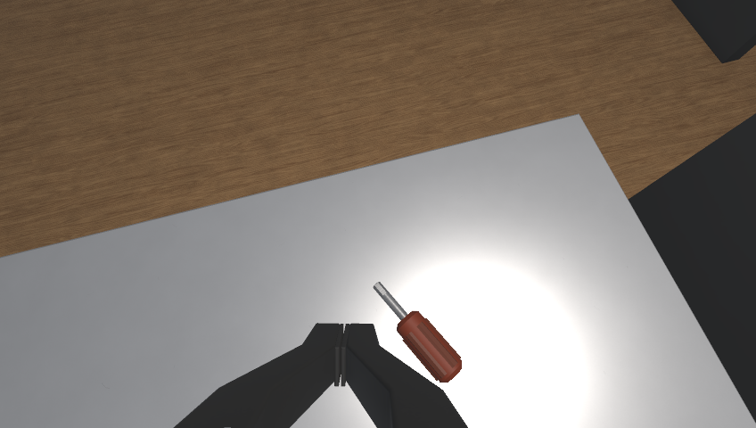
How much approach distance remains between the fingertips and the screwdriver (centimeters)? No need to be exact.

10 cm

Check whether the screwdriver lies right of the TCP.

yep

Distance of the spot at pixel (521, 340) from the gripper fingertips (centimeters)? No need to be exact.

17 cm

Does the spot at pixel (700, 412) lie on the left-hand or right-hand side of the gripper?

right

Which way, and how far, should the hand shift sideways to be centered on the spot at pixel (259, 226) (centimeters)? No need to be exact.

left: 8 cm

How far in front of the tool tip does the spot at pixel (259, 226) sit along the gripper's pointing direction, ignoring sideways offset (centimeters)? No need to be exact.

17 cm

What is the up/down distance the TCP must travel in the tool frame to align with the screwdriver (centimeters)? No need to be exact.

down: 5 cm

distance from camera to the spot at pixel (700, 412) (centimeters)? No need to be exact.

25 cm

